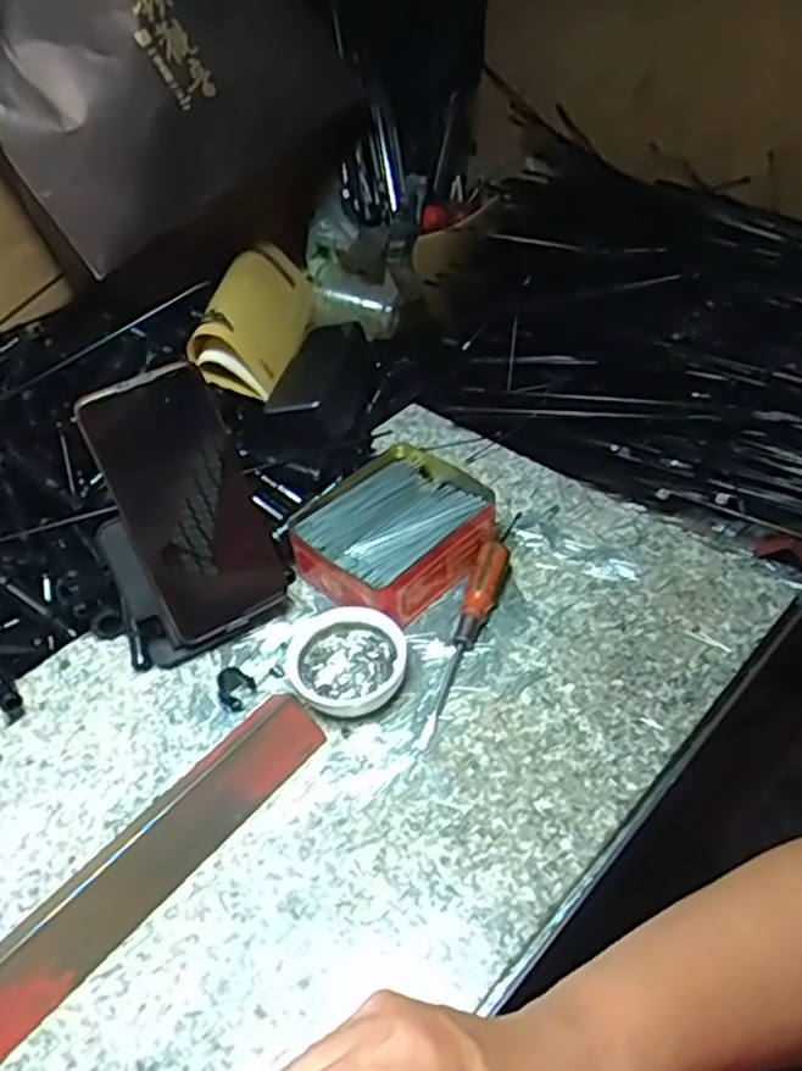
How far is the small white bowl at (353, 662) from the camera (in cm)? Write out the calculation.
Opposite edges: (284, 661), (408, 661)
Actual span ≈ 7.8 cm
Span in pixels = 408 - 284 = 124 px
Focal length ≈ 820 px
Distance = focal length × actual span / span in pixels = 820 × 7.8 / 124 = 51.6 cm
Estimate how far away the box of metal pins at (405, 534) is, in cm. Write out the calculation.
Opposite edges: (322, 594), (470, 475)
Actual span ≈ 13.2 cm
Span in pixels = √((470 - 322)² + (594 - 475)²) = 190 px
Distance = focal length × actual span / span in pixels = 820 × 13.2 / 190 = 57.0 cm
